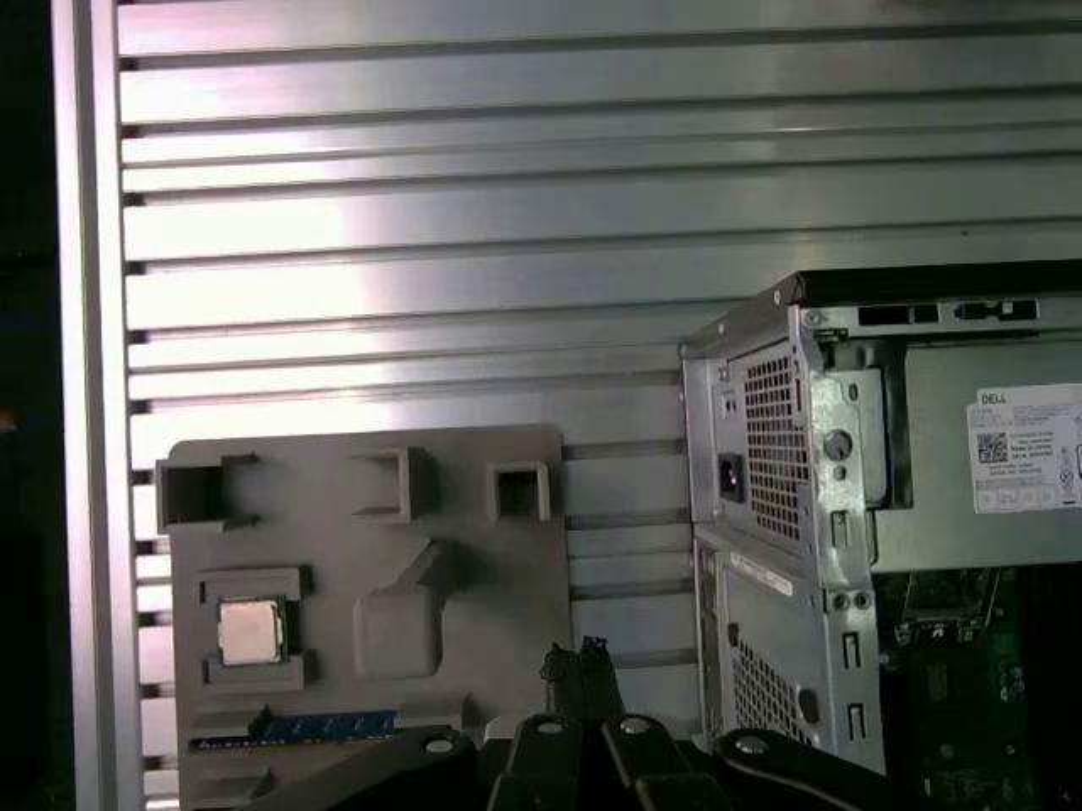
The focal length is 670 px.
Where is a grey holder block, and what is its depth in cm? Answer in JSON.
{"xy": [396, 617], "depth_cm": 23.2}
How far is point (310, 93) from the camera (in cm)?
38.6
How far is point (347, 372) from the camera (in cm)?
38.1
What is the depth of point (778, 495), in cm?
24.5
